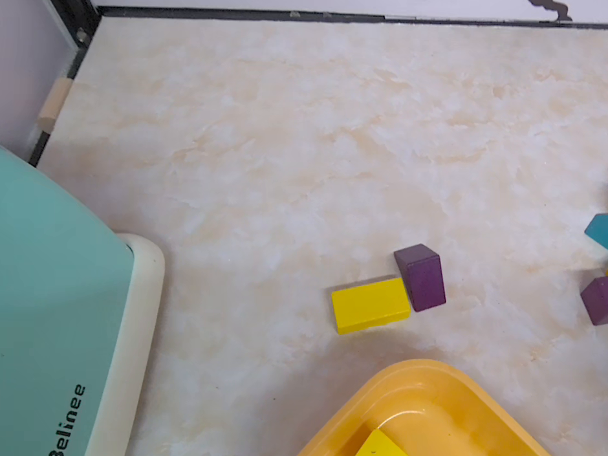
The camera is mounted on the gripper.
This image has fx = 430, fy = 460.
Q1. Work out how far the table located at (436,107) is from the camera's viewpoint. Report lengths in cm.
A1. About 46.9 cm

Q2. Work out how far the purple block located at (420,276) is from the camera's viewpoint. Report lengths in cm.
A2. About 34.3 cm

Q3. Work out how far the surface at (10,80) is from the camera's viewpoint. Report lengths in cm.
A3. About 52.3 cm

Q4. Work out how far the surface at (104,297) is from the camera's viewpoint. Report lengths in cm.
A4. About 31.8 cm

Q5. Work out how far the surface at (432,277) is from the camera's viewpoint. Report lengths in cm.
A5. About 34.4 cm

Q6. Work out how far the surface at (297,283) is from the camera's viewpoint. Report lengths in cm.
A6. About 37.6 cm

